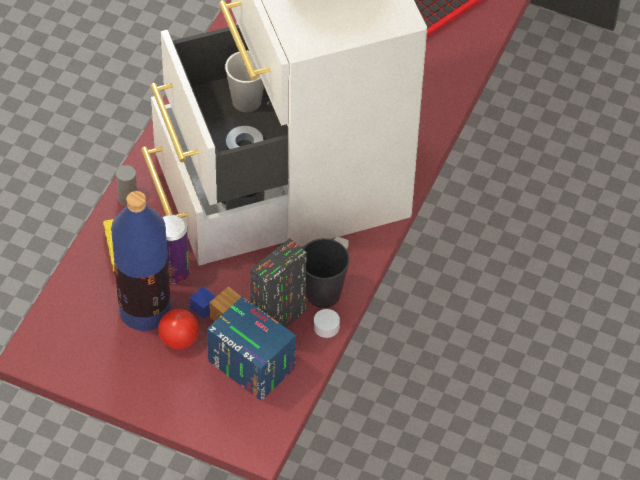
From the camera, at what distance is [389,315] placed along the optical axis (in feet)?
16.056

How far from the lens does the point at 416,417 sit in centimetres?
474.4

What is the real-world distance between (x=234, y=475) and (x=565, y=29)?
1.438 metres

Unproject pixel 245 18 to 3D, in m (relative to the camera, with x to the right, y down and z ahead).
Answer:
(-0.122, -0.362, 3.710)

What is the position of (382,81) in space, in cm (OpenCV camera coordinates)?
(10.0, -25.4, 363.7)

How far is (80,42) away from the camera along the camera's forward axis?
17.499 feet

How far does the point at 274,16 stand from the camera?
3580mm

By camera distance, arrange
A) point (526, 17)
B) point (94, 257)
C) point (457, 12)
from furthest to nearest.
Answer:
point (526, 17) > point (457, 12) > point (94, 257)

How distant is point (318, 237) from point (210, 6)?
160.3 cm

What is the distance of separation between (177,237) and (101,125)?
1463 millimetres

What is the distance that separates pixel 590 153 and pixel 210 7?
3.200 ft

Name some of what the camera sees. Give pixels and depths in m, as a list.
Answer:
- bottle (141, 264): 3.664 m
- box (251, 348): 3.684 m

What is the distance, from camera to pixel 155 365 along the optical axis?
3.780 metres

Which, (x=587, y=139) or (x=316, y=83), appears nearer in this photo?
(x=316, y=83)

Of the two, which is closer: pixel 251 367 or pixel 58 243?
pixel 251 367

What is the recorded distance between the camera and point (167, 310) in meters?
3.815

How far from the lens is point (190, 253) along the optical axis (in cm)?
391.6

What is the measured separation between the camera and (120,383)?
12.330 ft
